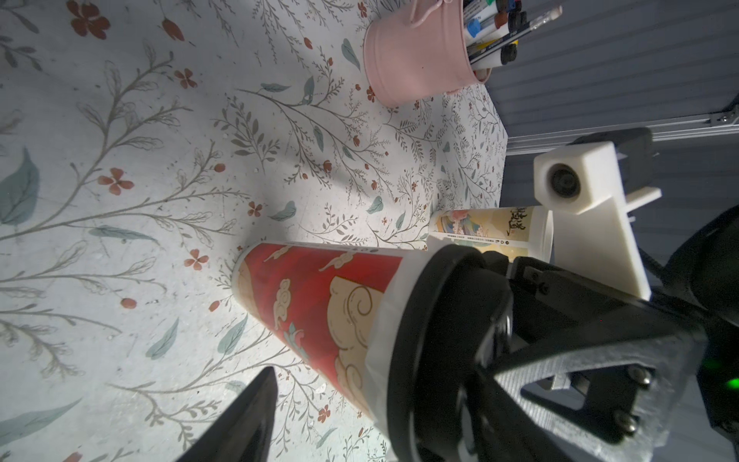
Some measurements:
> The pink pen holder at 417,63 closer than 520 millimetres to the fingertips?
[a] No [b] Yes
[b] Yes
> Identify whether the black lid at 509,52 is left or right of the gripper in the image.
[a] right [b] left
[a] right
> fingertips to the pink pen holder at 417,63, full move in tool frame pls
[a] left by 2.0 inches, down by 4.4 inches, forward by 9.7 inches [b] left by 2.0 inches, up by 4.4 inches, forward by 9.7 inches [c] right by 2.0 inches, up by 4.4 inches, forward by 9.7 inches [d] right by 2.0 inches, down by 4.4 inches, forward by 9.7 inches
[c] right by 2.0 inches, up by 4.4 inches, forward by 9.7 inches
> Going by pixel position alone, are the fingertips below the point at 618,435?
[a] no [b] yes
[a] no
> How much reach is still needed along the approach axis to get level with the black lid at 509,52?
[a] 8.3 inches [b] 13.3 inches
[a] 8.3 inches
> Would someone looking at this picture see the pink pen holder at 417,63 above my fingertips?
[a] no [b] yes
[b] yes
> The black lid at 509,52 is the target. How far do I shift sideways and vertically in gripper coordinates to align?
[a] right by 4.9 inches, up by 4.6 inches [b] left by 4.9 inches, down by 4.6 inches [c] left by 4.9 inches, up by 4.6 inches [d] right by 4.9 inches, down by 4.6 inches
[a] right by 4.9 inches, up by 4.6 inches
